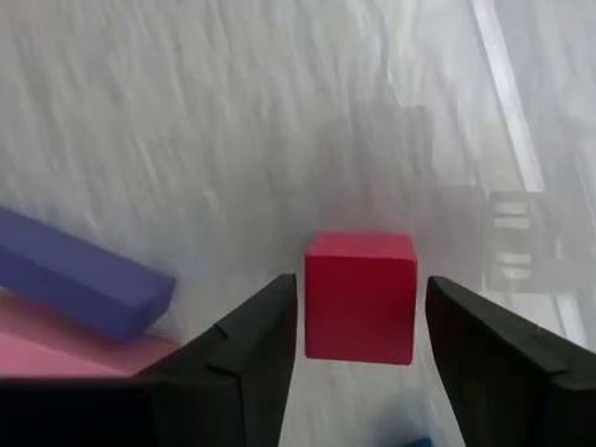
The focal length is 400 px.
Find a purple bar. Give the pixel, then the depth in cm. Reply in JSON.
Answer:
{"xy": [47, 266], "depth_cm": 13.1}

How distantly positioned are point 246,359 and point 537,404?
46 millimetres

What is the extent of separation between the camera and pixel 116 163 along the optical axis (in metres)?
0.147

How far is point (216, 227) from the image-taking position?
144 mm

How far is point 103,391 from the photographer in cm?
3.6

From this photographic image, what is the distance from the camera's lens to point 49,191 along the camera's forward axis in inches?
6.09

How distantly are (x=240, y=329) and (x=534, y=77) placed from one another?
110 millimetres

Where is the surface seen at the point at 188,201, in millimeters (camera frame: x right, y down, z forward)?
(-38, -8, 144)

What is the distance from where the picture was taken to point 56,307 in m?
0.133

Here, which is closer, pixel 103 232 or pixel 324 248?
pixel 324 248

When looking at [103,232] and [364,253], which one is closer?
[364,253]

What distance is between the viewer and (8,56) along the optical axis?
5.83 inches

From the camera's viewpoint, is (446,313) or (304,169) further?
(304,169)

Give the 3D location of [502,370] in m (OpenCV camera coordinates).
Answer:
(0.037, 0.026, 0.070)

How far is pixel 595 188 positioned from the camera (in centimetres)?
11.6

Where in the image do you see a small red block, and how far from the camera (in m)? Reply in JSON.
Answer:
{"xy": [360, 312], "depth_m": 0.104}

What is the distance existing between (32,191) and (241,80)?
0.090 meters

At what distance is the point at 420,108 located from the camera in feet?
0.403

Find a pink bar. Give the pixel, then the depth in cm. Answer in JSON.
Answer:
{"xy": [16, 342], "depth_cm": 13.8}
